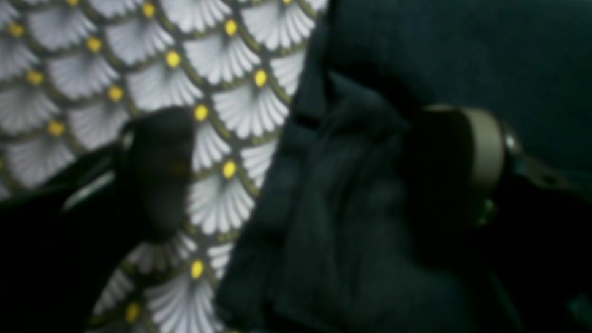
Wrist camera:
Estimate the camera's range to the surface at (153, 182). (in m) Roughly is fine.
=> 0.08 m.
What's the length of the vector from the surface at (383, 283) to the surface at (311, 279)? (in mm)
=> 24 mm
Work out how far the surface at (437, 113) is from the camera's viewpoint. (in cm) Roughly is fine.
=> Around 9 cm.
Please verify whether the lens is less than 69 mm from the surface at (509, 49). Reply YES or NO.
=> NO.
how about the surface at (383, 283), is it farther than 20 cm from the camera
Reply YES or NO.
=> NO.
